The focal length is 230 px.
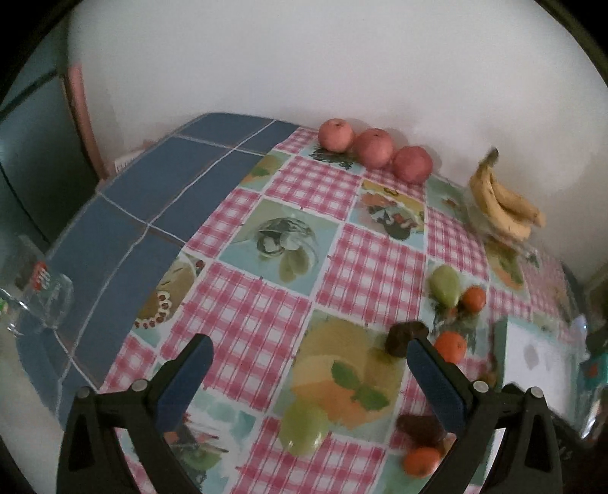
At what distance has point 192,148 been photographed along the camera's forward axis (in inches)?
15.31

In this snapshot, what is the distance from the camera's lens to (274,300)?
0.243 metres

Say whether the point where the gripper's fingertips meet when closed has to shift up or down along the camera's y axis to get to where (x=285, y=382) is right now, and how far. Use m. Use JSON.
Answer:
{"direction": "down", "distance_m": 0.074}

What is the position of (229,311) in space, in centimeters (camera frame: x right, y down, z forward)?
(-8.1, 4.7, 22.9)

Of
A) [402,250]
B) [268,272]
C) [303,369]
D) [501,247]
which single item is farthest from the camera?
[501,247]

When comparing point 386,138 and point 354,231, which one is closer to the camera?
point 354,231

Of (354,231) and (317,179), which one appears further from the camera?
(317,179)

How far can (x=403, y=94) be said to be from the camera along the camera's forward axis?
344 mm

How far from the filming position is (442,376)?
70mm

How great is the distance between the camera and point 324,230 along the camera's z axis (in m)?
0.302

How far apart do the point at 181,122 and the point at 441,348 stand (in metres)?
0.834

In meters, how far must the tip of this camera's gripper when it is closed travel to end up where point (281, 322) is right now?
0.107

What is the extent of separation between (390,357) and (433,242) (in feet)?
0.624

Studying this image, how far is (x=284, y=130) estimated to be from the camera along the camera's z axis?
450 mm

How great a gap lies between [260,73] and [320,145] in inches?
9.73

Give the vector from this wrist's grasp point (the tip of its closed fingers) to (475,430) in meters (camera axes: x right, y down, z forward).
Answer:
(0.049, 0.013, -0.088)

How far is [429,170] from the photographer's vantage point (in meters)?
0.366

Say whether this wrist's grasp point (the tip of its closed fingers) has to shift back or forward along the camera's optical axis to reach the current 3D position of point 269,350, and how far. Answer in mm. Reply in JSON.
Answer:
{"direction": "forward", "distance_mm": 84}

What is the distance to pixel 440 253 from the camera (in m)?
0.304

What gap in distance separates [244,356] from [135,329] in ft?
0.430

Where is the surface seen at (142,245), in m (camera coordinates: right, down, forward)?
(-0.223, -0.029, 0.256)

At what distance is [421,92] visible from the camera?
1.058 ft

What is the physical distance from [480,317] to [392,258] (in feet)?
0.526

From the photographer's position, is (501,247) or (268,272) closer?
(268,272)

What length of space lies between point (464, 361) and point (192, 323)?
0.319 m

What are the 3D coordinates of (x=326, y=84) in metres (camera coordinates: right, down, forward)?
(0.039, -0.387, 0.383)

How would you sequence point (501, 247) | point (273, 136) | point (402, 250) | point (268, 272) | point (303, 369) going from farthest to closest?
point (273, 136)
point (501, 247)
point (402, 250)
point (268, 272)
point (303, 369)
